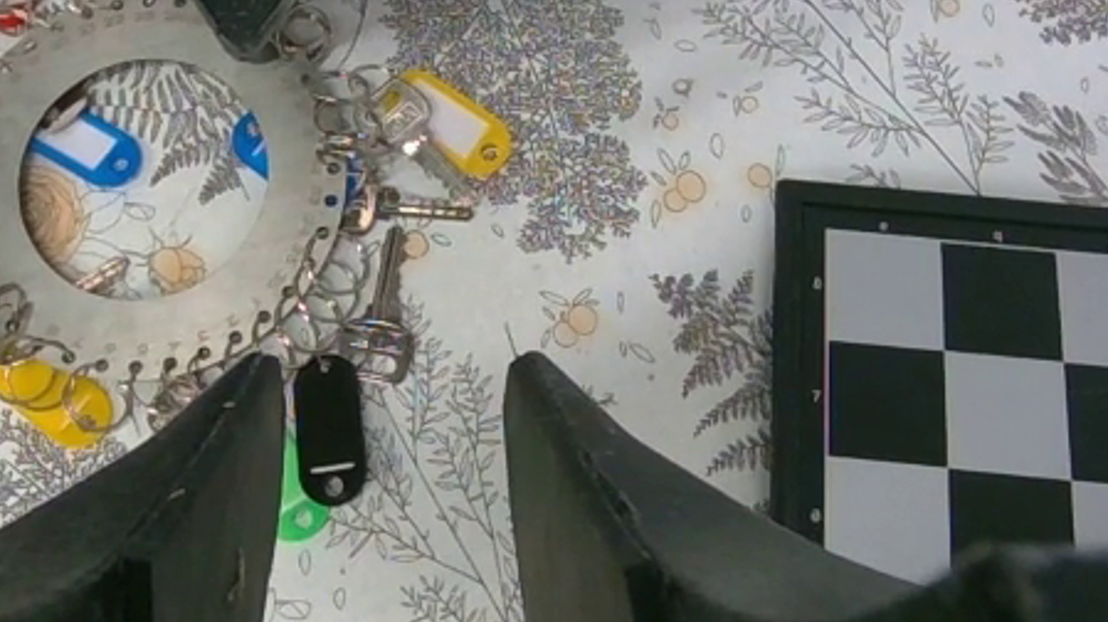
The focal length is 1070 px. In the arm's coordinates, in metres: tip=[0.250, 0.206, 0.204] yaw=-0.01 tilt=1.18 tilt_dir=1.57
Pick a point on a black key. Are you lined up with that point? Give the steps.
Black key: at (324, 386)
Going straight down, the gripper lands at: (425, 491)
Gap right in the image ≈ -0.032 m
Gap up in the image ≈ 0.034 m
Image right, in the arm's axes = (cos(yaw), sin(yaw)) = (cos(-0.01), sin(-0.01)) = (1.000, -0.010)
Image up, in the arm's axes = (-sin(yaw), cos(yaw)) = (0.010, 1.000)
Move = gap right × image right + gap up × image up = -0.032 × (1.000, -0.010) + 0.034 × (0.010, 1.000) = (-0.032, 0.034) m
Target = tip + move = (0.250, 0.206) + (-0.032, 0.034) = (0.218, 0.240) m
Length of the move = √((-0.032)² + 0.034²) = 0.047 m
Lined up (within 0.02 m)? 0.047 ≥ 0.02, so no
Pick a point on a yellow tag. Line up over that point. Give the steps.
Yellow tag: at (62, 403)
Going straight down, the gripper lands at: (425, 491)
Gap right in the image ≈ -0.118 m
Gap up in the image ≈ 0.029 m
Image right, in the arm's axes = (cos(yaw), sin(yaw)) = (cos(-0.01), sin(-0.01)) = (1.000, -0.010)
Image up, in the arm's axes = (-sin(yaw), cos(yaw)) = (0.010, 1.000)
Move = gap right × image right + gap up × image up = -0.118 × (1.000, -0.010) + 0.029 × (0.010, 1.000) = (-0.118, 0.030) m
Target = tip + move = (0.250, 0.206) + (-0.118, 0.030) = (0.132, 0.236) m
Length of the move = √((-0.118)² + 0.030²) = 0.122 m
Lined up to begin with (within 0.02 m)? 0.122 ≥ 0.02, so no
